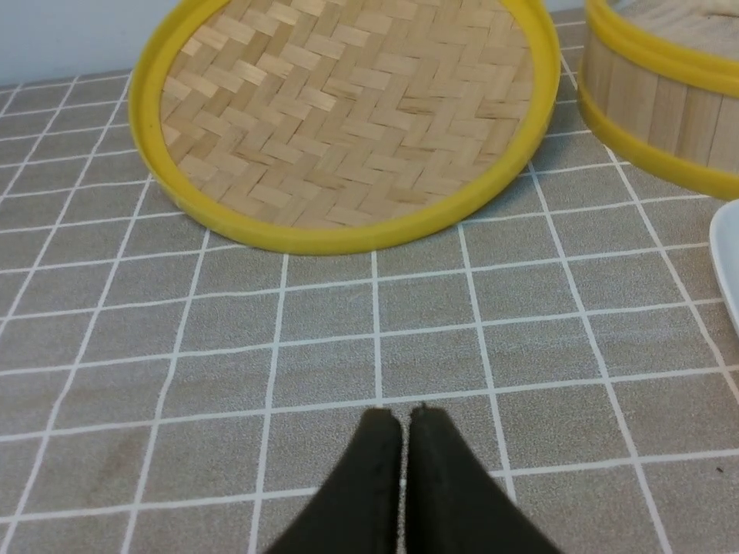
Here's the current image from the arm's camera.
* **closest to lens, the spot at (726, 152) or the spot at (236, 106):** the spot at (726, 152)
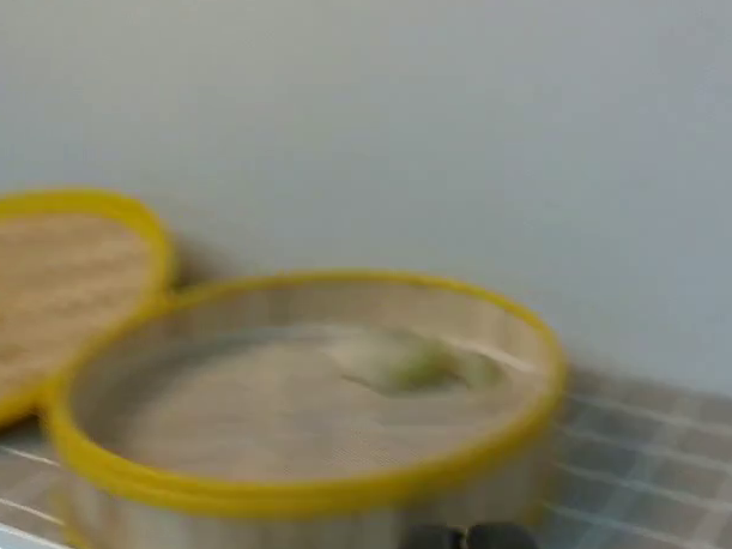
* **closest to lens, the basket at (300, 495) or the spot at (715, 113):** the basket at (300, 495)
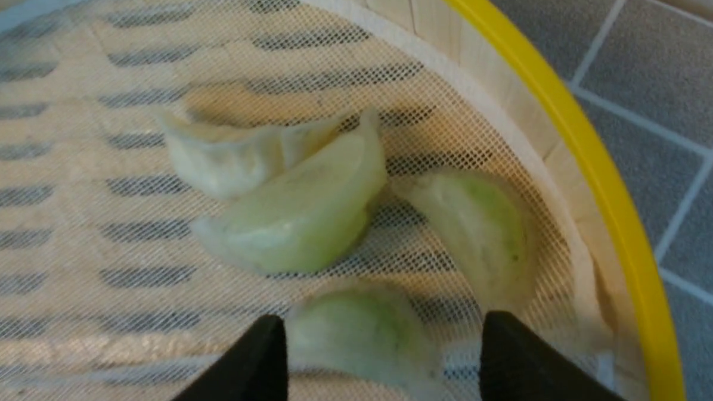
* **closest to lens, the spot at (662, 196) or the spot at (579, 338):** the spot at (579, 338)
